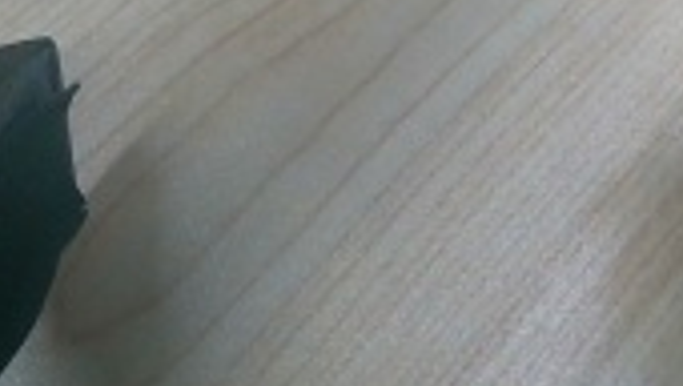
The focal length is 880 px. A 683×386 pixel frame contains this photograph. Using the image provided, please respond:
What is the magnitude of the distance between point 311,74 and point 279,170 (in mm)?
14

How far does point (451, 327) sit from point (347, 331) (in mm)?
12

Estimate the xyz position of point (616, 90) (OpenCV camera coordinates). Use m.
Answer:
(0.035, -0.013, 0.110)

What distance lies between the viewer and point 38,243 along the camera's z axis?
0.086 metres

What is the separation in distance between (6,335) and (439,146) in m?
0.054

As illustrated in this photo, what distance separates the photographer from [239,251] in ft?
0.338

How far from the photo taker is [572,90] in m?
0.110

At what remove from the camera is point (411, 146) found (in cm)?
10.7

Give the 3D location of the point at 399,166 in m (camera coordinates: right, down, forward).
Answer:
(0.007, -0.003, 0.106)

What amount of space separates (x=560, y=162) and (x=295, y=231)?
0.109 ft

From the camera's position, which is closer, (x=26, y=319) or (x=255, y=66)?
(x=26, y=319)

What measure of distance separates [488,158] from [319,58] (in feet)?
0.082

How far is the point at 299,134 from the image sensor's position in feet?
0.353

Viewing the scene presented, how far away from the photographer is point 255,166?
10.6 centimetres

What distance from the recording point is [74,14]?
4.45 inches

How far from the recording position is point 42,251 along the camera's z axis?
0.087 meters

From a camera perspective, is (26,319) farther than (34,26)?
No

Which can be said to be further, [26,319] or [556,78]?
[556,78]

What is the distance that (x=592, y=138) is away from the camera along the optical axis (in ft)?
0.354

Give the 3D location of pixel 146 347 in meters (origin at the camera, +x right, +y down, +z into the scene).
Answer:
(-0.022, 0.017, 0.100)

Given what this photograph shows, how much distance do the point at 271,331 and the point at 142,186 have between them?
23mm
